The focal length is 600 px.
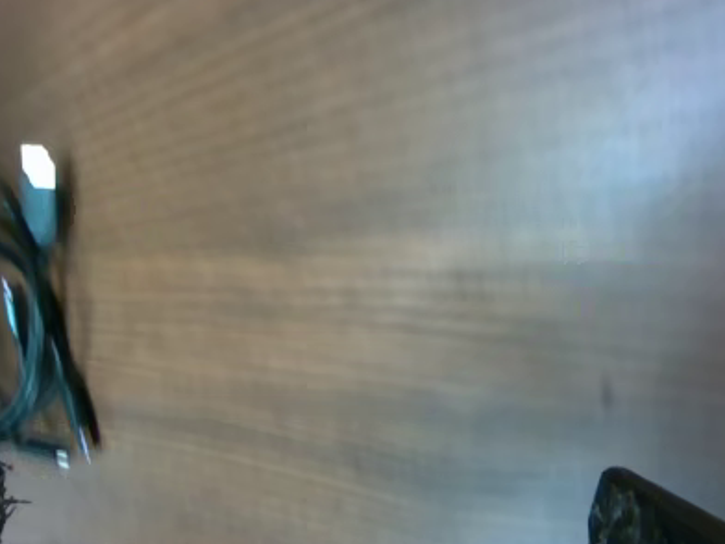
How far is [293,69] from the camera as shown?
0.224 m

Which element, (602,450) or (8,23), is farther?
(8,23)

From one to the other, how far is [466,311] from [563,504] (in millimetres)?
67

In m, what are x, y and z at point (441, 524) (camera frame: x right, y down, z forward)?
(0.027, 0.090, 0.216)

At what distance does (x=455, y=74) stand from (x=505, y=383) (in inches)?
3.99

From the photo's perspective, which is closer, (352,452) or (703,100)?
(703,100)

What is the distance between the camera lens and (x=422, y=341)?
0.696 feet

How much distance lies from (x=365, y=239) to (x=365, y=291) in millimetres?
19

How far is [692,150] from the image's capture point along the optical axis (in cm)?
17.1

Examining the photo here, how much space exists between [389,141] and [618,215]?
76mm

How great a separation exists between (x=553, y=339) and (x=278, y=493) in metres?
0.131

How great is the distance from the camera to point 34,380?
30.4 cm

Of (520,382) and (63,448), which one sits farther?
(63,448)

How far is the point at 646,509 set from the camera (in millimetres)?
86

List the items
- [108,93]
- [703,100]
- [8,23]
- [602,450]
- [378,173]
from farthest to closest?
1. [8,23]
2. [108,93]
3. [378,173]
4. [602,450]
5. [703,100]

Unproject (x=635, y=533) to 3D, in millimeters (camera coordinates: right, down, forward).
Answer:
(38, 37, 88)

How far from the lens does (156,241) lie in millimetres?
265

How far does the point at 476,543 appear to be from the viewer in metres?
0.211

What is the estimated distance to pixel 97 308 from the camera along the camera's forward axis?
0.949 feet

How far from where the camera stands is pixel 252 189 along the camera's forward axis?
238mm

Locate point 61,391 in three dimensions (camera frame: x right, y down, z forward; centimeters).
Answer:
(-16.0, 6.4, 30.4)

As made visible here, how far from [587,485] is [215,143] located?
7.26 inches

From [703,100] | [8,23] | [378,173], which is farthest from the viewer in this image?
[8,23]
